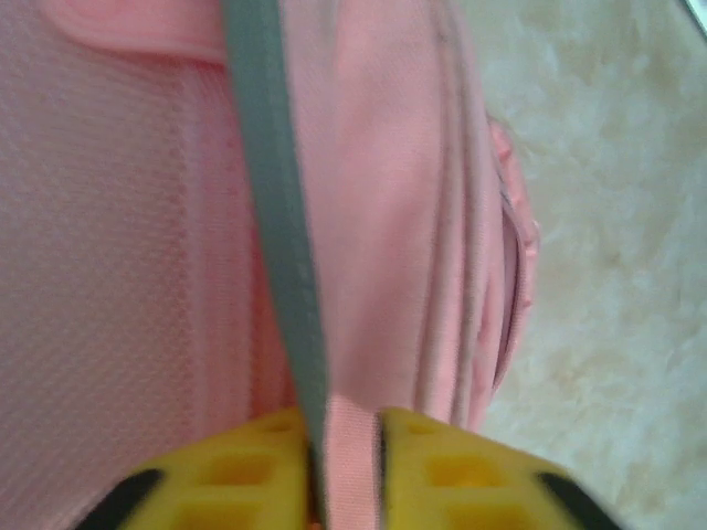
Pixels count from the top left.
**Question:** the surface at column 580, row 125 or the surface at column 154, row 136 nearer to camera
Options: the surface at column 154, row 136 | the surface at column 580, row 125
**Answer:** the surface at column 154, row 136

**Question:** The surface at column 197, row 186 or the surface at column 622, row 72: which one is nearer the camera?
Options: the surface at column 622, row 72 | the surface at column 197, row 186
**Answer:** the surface at column 197, row 186

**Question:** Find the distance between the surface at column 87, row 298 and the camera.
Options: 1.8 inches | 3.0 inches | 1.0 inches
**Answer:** 3.0 inches

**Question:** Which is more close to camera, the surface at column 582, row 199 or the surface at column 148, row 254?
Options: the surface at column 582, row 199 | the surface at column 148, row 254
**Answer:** the surface at column 148, row 254

